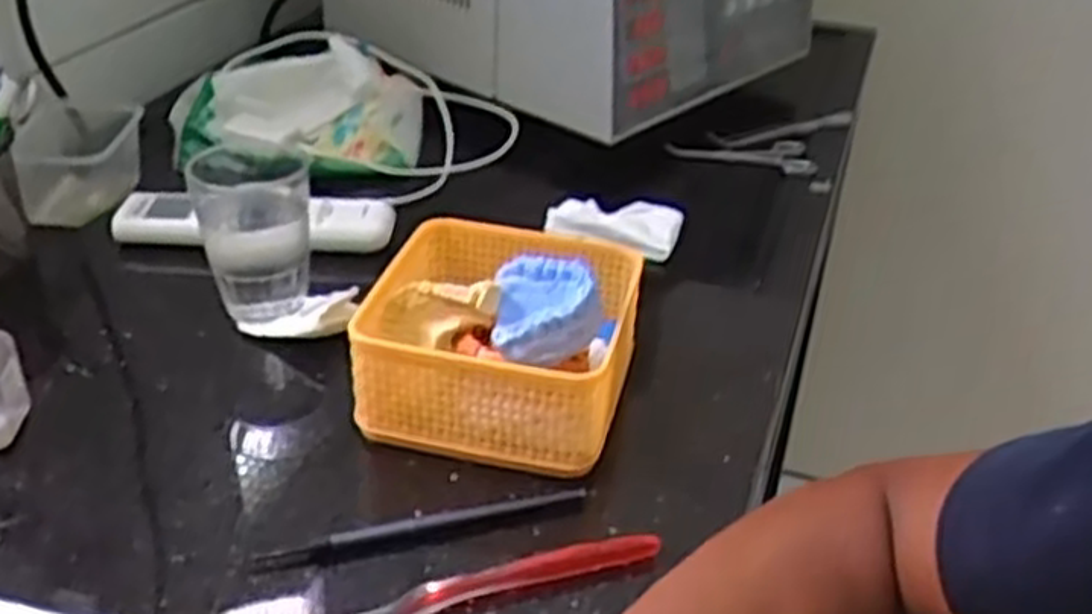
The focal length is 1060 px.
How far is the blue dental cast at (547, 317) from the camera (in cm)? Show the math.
Opposite edges: (494, 320), (605, 319)
Real size across the view: about 5.7 cm
Size in the image = sqrt((605 - 494)^2 + (320 - 319)^2) = 111 px
Distance from the camera = focal length * real size / size in the image = 1060 * 5.7 / 111 = 54.4 cm
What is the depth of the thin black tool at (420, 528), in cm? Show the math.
Opposite edges: (251, 564), (582, 488)
Real size across the view: about 15.9 cm
Size in the image = sqrt((582 - 251)^2 + (564 - 488)^2) = 340 px
Distance from the camera = focal length * real size / size in the image = 1060 * 15.9 / 340 = 49.6 cm
